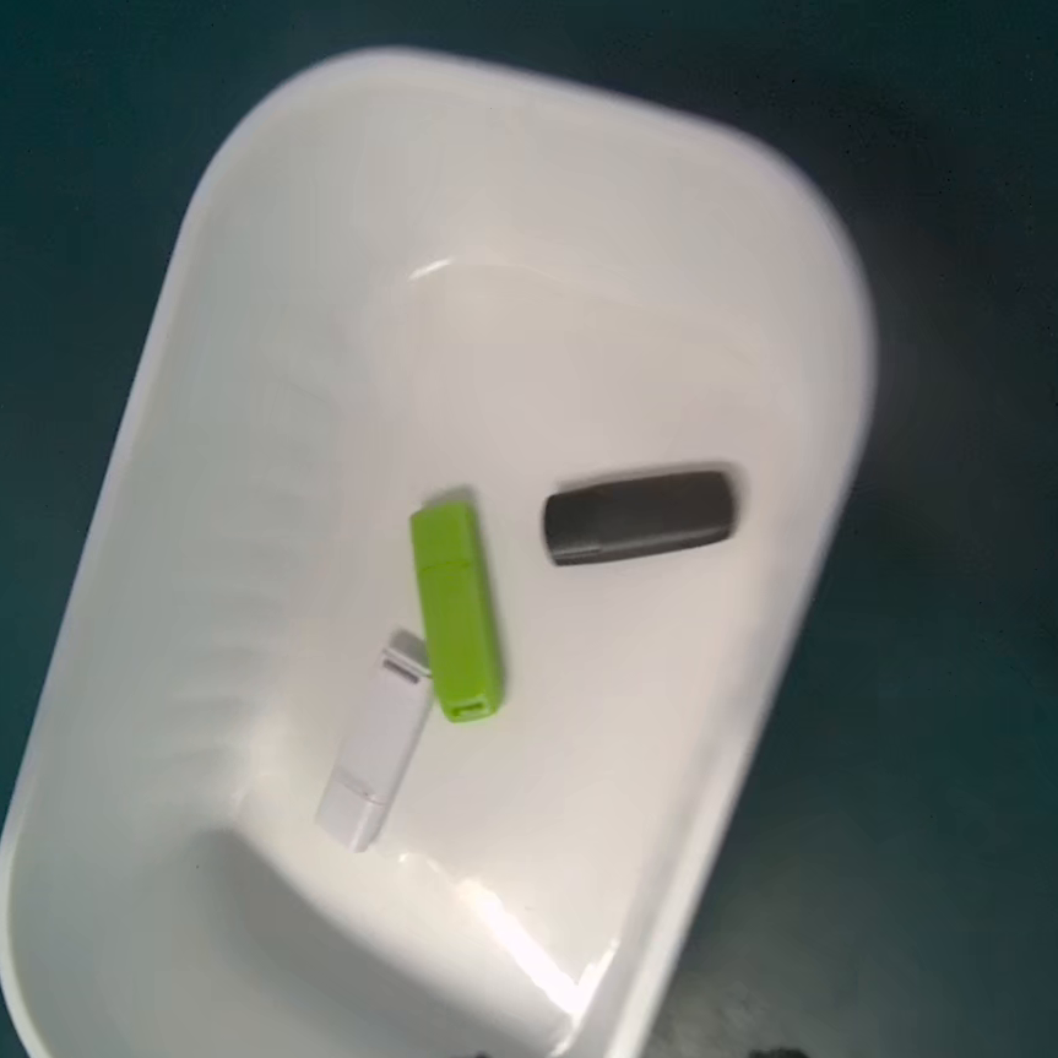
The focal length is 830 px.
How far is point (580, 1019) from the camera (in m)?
0.223
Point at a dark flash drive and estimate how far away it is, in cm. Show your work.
Position in the image: (647, 515)
Endpoints: (545, 531), (734, 504)
Apparent size = sqrt((734 - 545)**2 + (531 - 504)**2) = 191 px
Physical size ~ 5.0 cm
Depth = focal length * physical size / apparent size = 830 * 5.0 / 191 = 21.7 cm
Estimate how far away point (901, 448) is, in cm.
21.2
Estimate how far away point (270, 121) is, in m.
0.183
